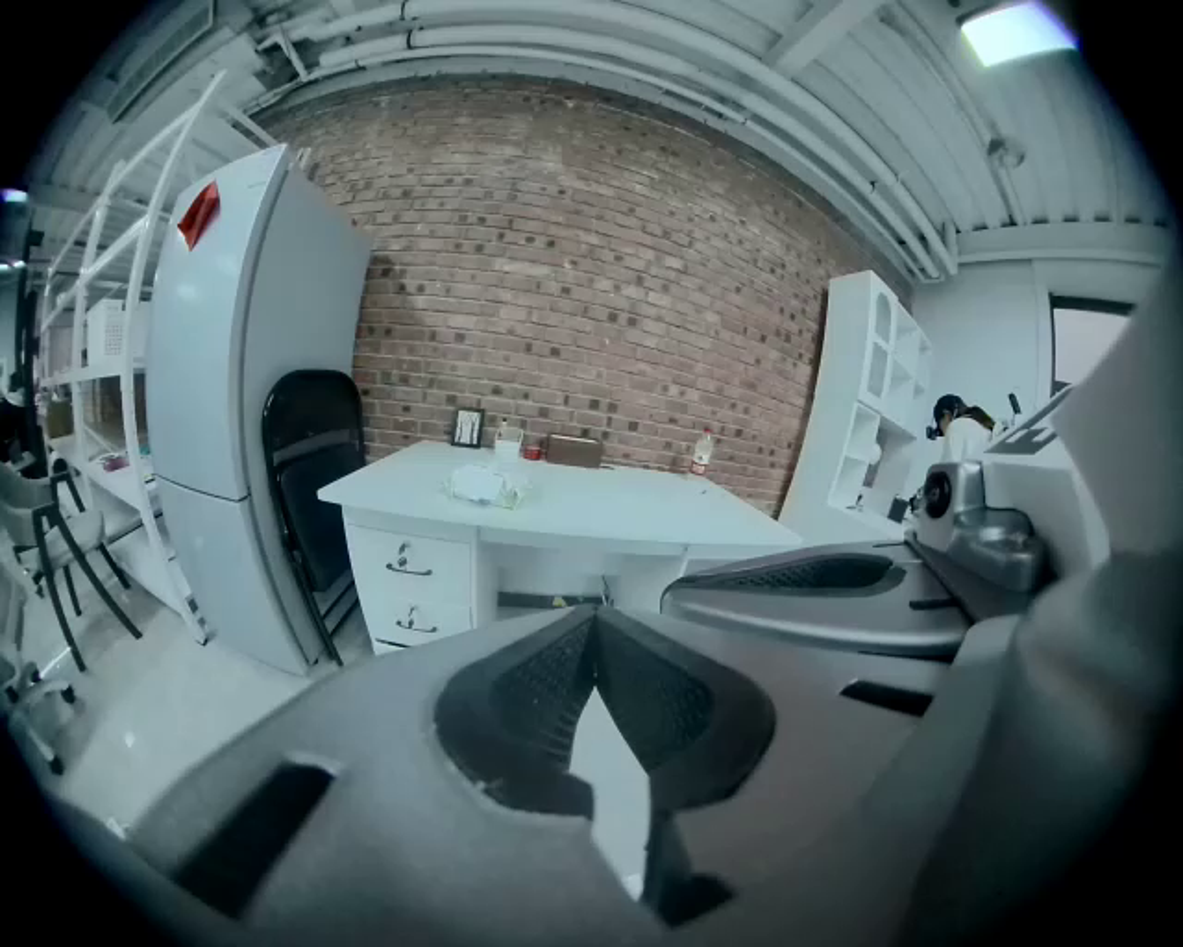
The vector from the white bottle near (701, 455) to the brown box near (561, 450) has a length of 52.9 centimeters.
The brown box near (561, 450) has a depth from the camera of 96.7 centimeters.
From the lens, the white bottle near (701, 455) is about 102.1 centimeters away.
